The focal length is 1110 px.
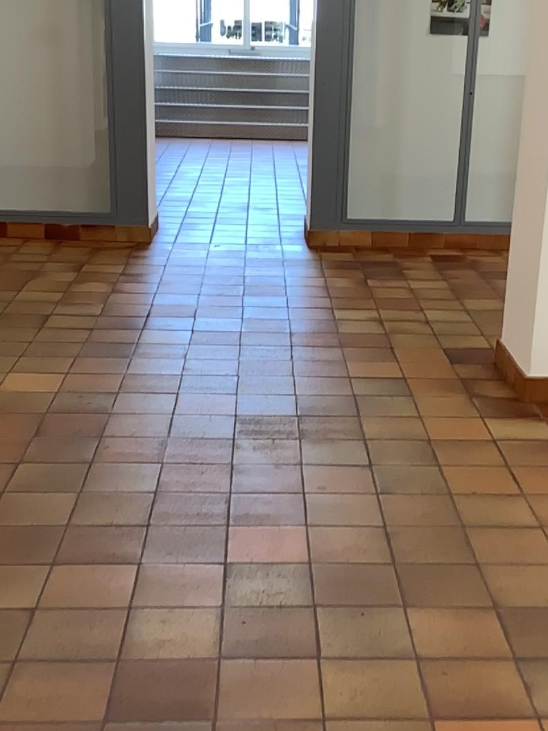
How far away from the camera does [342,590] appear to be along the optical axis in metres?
3.18

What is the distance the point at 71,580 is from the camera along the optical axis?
3193 mm

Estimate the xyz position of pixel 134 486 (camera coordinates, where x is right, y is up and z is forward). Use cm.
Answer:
(-48, -41, 382)

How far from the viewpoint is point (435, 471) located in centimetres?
401

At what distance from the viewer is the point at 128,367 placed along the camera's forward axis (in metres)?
4.98

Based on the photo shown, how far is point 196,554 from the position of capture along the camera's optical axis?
11.1ft

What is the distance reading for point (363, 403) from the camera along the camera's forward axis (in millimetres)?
4652

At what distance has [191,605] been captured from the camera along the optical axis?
3081 millimetres

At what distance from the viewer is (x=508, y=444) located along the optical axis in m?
4.24

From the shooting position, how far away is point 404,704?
8.69 ft
